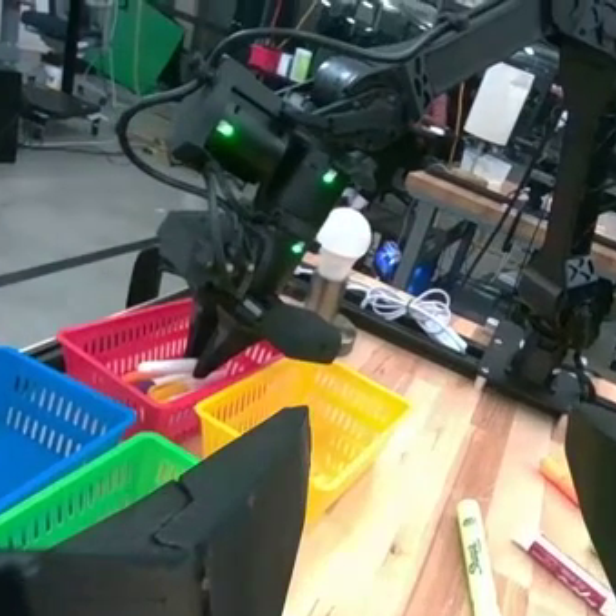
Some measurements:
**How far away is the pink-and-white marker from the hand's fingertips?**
15 inches.

